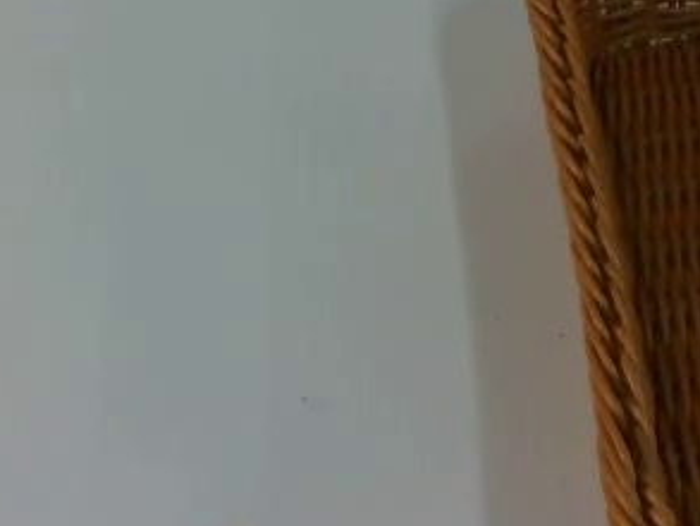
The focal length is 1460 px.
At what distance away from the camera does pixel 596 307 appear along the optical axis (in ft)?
1.342

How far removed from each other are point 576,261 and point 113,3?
0.242 meters

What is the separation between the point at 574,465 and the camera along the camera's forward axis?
449 mm

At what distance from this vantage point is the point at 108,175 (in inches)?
20.39

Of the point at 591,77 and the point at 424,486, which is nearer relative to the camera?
the point at 424,486

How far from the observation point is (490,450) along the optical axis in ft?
1.481

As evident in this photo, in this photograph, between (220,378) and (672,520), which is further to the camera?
(220,378)

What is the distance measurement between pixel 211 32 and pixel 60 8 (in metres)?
0.061

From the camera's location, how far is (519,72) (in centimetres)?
55.3

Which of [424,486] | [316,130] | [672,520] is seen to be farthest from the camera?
[316,130]

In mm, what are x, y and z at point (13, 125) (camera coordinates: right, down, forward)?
(-123, -50, 532)

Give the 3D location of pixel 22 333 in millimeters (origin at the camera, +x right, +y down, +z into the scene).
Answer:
(-107, 23, 475)

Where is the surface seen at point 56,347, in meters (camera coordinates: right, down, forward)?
(-0.095, 0.027, 0.472)

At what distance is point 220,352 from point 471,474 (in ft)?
0.295

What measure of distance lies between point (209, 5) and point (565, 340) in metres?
0.202

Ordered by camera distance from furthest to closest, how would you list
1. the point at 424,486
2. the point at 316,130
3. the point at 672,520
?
the point at 316,130
the point at 424,486
the point at 672,520

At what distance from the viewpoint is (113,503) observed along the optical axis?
438 mm

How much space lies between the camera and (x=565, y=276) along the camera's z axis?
0.494 metres

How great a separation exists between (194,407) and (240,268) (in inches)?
2.21

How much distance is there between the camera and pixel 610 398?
0.389 metres

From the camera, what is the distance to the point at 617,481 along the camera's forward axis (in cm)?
37.4

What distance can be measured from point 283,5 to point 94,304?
159mm
